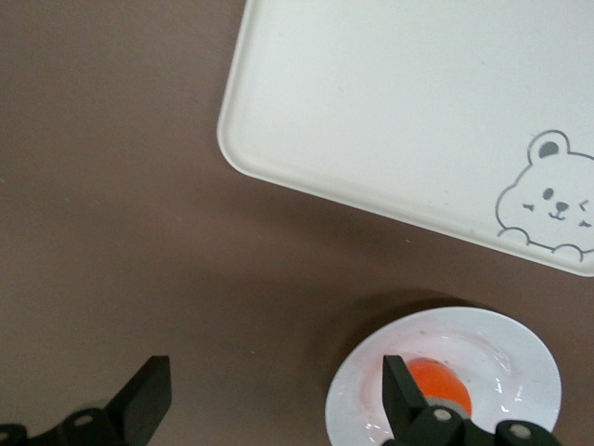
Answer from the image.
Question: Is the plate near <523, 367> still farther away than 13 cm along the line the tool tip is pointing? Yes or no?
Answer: Yes.

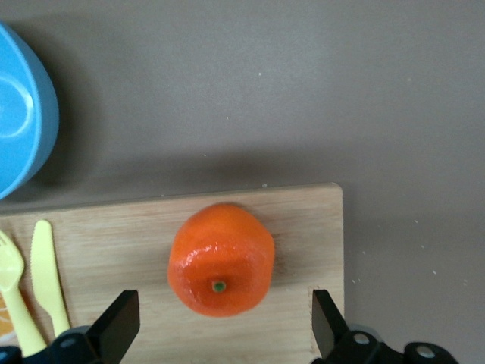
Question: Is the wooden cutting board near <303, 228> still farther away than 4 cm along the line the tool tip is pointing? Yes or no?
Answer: Yes.

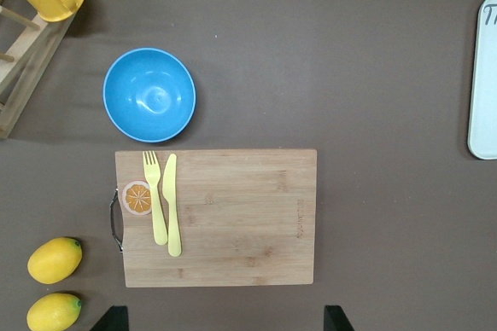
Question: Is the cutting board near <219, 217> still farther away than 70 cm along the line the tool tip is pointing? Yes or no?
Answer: No.

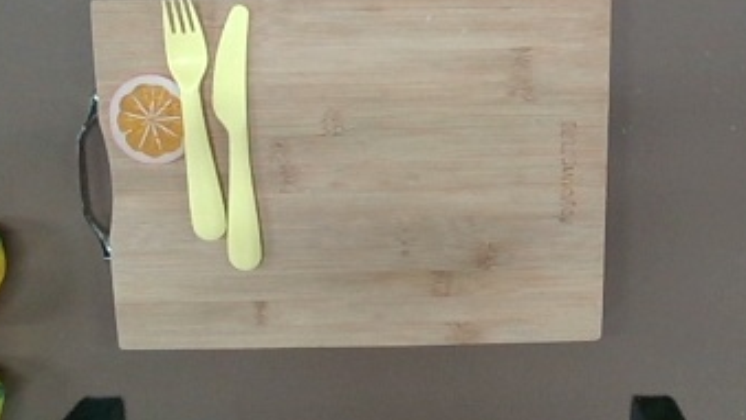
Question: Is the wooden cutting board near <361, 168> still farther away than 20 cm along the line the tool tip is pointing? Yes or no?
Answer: Yes.

